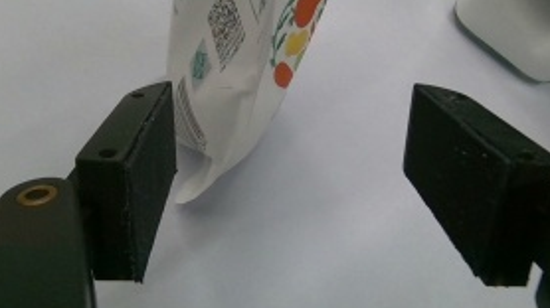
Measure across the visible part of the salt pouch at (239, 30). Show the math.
True span ≈ 4.1 cm
Edge pixels: (173, 17), (307, 45)
Span in the image = sqrt((307 - 173)^2 + (45 - 17)^2) = 137 px
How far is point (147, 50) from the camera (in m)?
0.198
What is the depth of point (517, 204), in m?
0.072
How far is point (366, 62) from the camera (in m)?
0.224
